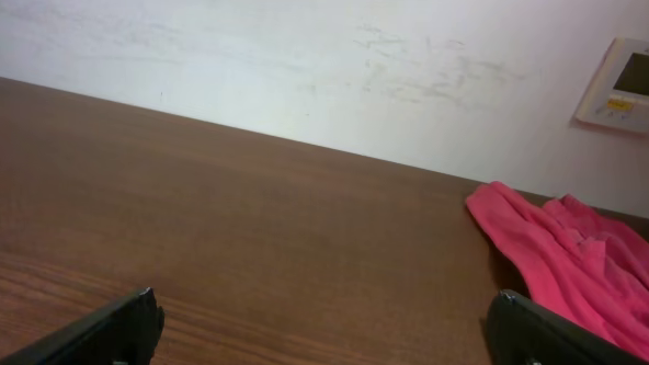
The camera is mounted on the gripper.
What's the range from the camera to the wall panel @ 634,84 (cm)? 52.0 cm
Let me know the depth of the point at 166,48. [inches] 22.9 in
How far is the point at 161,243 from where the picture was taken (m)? 0.349 m
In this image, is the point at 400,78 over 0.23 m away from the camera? yes
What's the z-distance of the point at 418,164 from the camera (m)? 0.625 m
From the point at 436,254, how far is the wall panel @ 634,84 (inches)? 16.3 in
